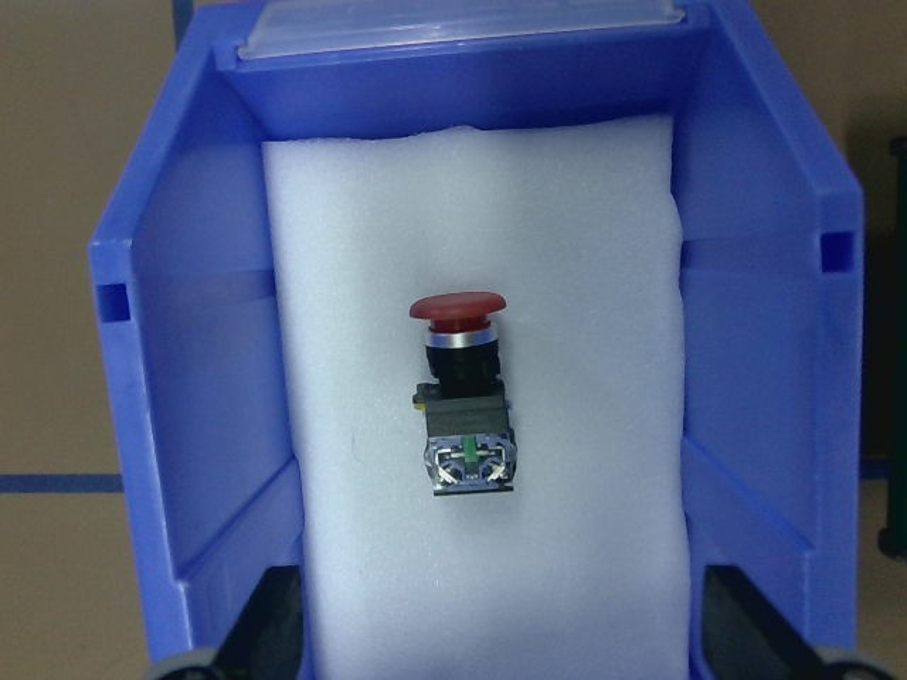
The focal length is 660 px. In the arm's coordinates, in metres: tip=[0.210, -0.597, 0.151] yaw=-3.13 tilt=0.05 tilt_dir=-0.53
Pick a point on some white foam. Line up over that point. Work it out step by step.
White foam: at (595, 284)
Spot straight below the gripper: (500, 466)
Gap right in the picture ≈ 0.041 m
Gap up in the picture ≈ 0.071 m
Picture right, in the arm's axes = (cos(yaw), sin(yaw)) = (cos(-3.13), sin(-3.13)) = (-1.000, -0.012)
Picture up, in the arm's axes = (-sin(yaw), cos(yaw)) = (0.012, -1.000)
Move = gap right × picture right + gap up × picture up = 0.041 × (-1.000, -0.012) + 0.071 × (0.012, -1.000) = (-0.040, -0.071) m
New position = tip + move = (0.210, -0.597) + (-0.040, -0.071) = (0.170, -0.668) m
Distance to move = √((-0.040)² + (-0.071)²) = 0.081 m
Already lined up (within 0.02 m)? 0.081 ≥ 0.02, so no
